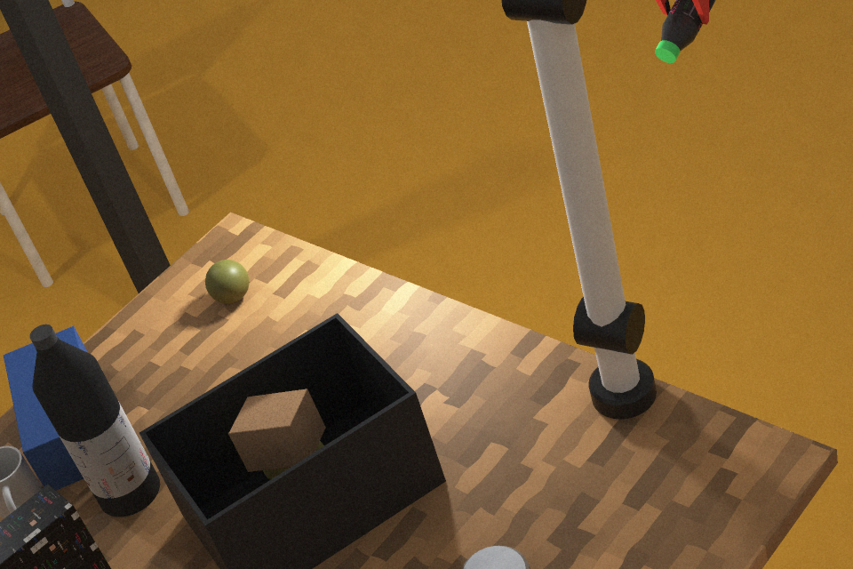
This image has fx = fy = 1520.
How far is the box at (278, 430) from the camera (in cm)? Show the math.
Actual size ≈ 12.2 cm
Endpoints: (230, 437), (324, 424)
Apparent size = √((324 − 230)² + (437 − 424)²) = 95 px
Distance = focal length × actual size ÷ apparent size = 1520 × 12.2 ÷ 95 = 195.2 cm
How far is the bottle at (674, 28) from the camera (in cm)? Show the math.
Actual size ≈ 4.4 cm
Endpoints: (664, 23), (693, 39)
Apparent size = √((693 − 664)² + (39 − 23)²) = 33 px
Distance = focal length × actual size ÷ apparent size = 1520 × 4.4 ÷ 33 = 202.7 cm
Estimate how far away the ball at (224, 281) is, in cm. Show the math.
Actual size ≈ 6.5 cm
Endpoints: (205, 281), (249, 281)
Apparent size = 249 − 205 = 44 px
Distance = focal length × actual size ÷ apparent size = 1520 × 6.5 ÷ 44 = 224.5 cm
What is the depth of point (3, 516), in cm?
210.0
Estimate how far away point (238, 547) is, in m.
1.825
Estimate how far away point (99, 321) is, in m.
3.604
